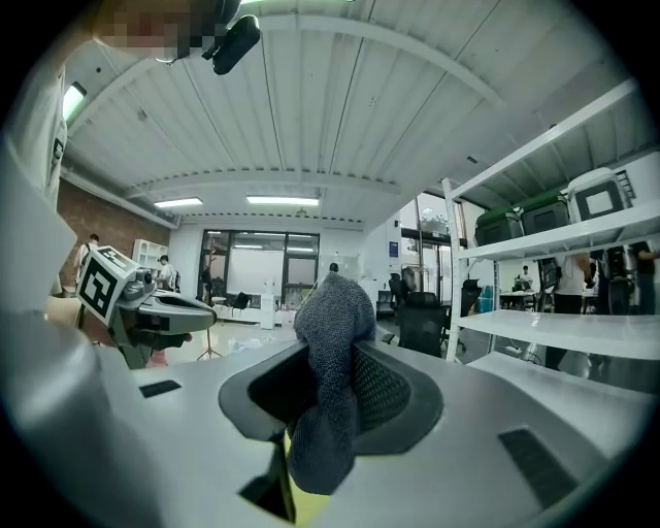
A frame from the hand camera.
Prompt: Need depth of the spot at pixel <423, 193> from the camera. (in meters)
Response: 5.173 meters

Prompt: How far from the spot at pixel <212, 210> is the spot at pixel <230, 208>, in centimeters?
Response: 60.2 centimeters

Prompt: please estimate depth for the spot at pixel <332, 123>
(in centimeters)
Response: 136.6 centimeters

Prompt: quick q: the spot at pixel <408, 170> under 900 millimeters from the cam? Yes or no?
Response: No

